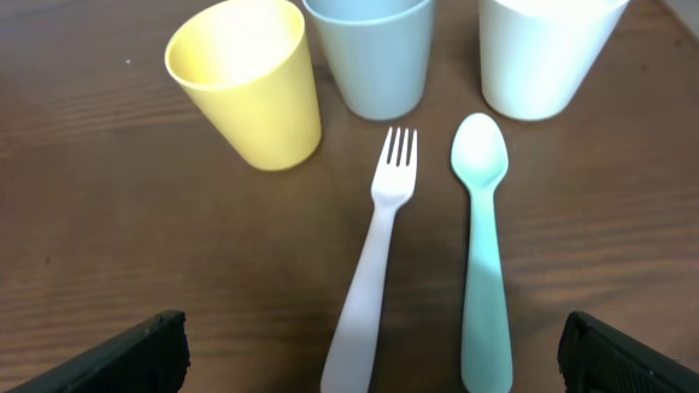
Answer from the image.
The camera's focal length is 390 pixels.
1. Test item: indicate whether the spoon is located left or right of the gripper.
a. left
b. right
b.
